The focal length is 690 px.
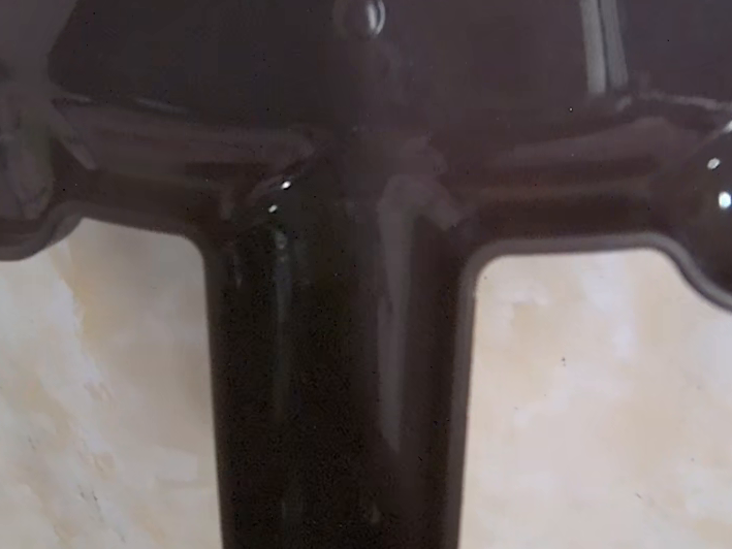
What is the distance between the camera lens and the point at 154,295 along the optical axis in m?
0.172

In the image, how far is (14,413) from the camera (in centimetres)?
21.2

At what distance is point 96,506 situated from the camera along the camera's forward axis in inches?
8.95

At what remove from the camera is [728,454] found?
0.523ft

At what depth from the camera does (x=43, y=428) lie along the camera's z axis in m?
0.212

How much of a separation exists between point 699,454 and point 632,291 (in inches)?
1.74

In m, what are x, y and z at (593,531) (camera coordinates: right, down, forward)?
(0.057, 0.060, 0.182)

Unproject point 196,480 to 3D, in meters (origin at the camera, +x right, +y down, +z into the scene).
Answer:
(-0.051, 0.057, 0.208)

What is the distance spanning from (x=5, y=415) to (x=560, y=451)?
16.5 centimetres

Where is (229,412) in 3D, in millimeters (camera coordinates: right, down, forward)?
(-15, 14, 76)

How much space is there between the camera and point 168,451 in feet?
0.669

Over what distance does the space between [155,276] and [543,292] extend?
9.1cm

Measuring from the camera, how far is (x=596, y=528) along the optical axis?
181mm

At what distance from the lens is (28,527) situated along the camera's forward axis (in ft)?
0.803

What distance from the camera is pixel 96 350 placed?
0.188m
